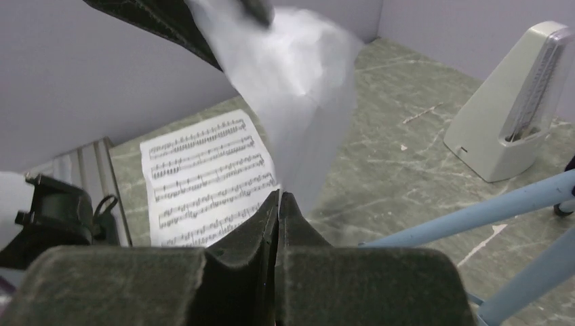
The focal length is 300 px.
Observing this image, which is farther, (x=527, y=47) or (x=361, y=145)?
(x=361, y=145)

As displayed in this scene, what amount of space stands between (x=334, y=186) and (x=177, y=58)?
382 mm

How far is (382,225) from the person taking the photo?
0.397m

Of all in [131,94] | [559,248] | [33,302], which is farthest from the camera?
[131,94]

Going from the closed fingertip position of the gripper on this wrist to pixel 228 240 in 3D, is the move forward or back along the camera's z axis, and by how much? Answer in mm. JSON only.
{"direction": "back", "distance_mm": 64}

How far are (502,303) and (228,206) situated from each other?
33.9 cm

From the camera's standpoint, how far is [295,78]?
0.133 meters

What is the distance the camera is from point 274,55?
0.456ft

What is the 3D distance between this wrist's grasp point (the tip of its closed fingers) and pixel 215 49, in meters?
0.087

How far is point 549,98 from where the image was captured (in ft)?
1.201

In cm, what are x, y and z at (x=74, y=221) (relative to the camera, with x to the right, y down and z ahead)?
(-21.9, 5.9, 29.2)

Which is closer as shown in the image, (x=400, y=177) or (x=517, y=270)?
(x=517, y=270)

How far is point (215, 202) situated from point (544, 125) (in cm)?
47.7

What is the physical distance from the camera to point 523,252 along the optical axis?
1.165ft

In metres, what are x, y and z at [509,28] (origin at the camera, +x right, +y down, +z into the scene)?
(0.394, -0.241, 0.529)

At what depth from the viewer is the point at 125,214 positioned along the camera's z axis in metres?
0.448

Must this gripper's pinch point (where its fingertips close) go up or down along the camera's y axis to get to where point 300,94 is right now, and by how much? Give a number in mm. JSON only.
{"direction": "up", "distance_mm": 48}

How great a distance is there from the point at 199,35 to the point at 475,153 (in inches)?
16.83

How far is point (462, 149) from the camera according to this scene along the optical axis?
1.497ft

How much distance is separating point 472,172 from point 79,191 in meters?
0.526

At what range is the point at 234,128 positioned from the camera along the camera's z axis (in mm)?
564

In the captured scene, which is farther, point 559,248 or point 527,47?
point 527,47

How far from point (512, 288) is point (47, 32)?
2.101 ft

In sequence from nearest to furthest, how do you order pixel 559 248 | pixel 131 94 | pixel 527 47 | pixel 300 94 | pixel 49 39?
pixel 300 94
pixel 559 248
pixel 527 47
pixel 49 39
pixel 131 94

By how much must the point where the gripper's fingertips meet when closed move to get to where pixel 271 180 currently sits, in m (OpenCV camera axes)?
(-0.028, 0.011, 0.314)

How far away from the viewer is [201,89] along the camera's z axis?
0.621 metres

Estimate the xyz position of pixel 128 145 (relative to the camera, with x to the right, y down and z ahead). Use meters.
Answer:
(-0.314, -0.032, 0.559)
